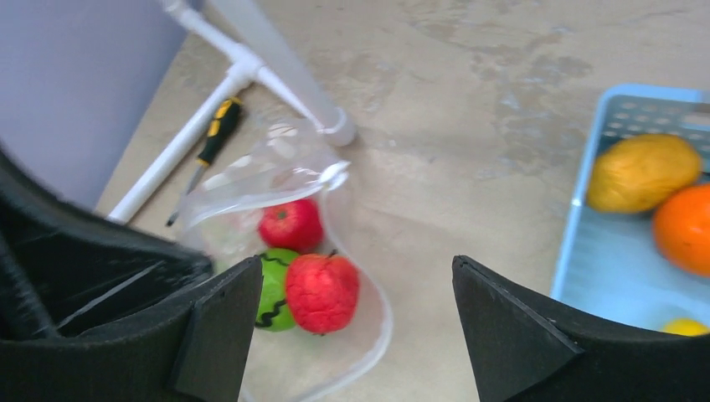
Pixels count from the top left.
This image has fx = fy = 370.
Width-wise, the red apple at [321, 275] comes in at 6 centimetres.
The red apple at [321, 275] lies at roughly 29 centimetres from the camera.
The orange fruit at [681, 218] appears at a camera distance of 28 centimetres.
